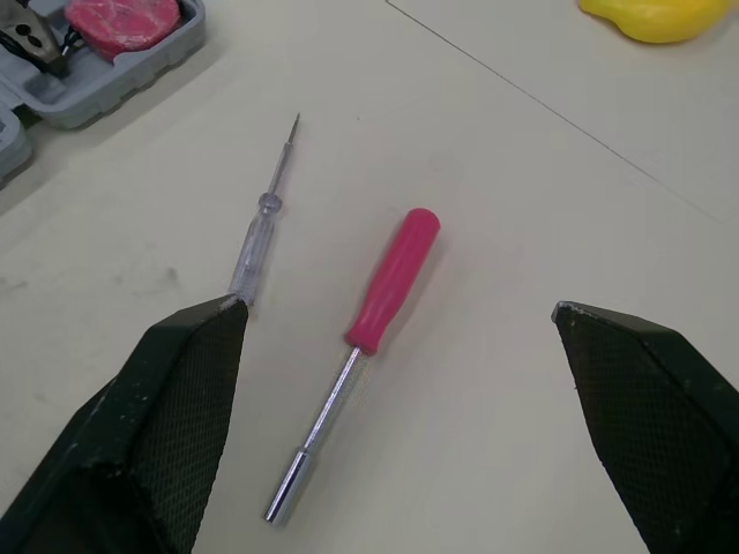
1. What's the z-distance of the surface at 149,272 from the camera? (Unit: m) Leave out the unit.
0.229
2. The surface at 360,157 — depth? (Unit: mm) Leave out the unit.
270
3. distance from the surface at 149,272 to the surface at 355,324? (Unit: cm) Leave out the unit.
10.8
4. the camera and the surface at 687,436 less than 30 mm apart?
Nope
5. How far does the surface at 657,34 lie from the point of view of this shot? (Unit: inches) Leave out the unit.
13.2
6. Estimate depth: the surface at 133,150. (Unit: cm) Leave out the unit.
24.9
